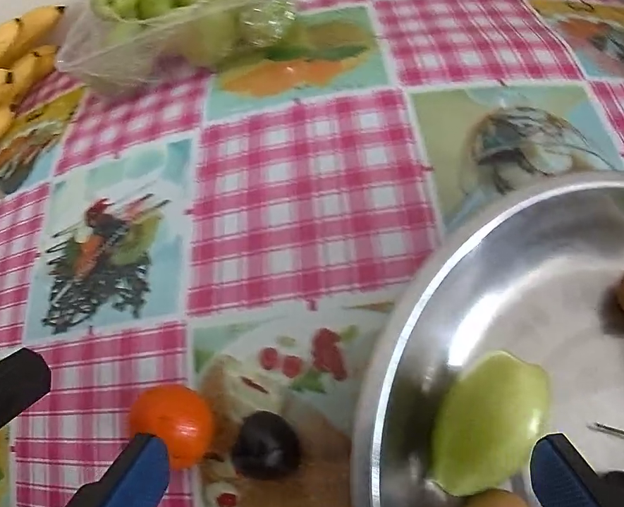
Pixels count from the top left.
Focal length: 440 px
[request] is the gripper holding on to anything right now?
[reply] no, it doesn't look like it's holding anything.
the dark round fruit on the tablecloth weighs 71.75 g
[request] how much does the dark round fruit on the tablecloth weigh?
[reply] it weighs 71.75 g.
[request] Give me the direct distance from the spot at (58, 249) to the dark round plum-like fruit at (266, 443). Round it.
[reply] 8 in
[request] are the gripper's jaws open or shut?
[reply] wide open
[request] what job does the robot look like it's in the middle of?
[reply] it seems to be sorting or moving fruit between the table and a metal bowl.
